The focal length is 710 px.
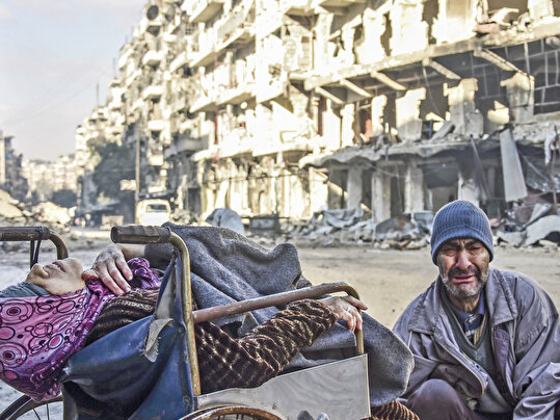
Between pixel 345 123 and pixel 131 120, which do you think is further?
pixel 131 120

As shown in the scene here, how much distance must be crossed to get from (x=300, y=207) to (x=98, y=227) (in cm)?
3083

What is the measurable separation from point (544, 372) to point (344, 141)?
3193cm

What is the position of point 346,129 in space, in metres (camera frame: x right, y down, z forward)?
(3.20, -3.85, 34.24)

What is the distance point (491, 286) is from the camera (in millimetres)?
3054

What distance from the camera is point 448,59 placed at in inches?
1058

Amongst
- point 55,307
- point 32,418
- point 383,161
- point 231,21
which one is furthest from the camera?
point 231,21

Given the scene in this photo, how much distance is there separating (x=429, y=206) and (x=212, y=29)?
86.3 feet

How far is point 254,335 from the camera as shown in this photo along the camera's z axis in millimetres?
2101

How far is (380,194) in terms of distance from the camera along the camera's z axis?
30.1 m

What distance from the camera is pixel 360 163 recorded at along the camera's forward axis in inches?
1218

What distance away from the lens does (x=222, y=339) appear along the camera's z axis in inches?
79.3

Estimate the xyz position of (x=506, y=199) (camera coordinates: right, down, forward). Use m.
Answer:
(7.65, -0.37, 23.68)

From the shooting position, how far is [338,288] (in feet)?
7.70

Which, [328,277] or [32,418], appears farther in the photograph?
[328,277]

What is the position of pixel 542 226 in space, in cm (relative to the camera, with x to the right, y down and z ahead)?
(784, 47, 2082)

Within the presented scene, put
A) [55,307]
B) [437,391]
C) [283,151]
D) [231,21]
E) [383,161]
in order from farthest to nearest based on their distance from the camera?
[231,21]
[283,151]
[383,161]
[437,391]
[55,307]

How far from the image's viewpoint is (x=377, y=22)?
102 feet

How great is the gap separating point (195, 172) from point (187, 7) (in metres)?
12.8

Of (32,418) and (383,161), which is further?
(383,161)

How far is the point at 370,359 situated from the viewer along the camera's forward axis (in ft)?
8.07

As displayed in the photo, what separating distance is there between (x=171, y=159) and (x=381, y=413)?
186 feet

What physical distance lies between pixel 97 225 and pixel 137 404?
69.2 meters
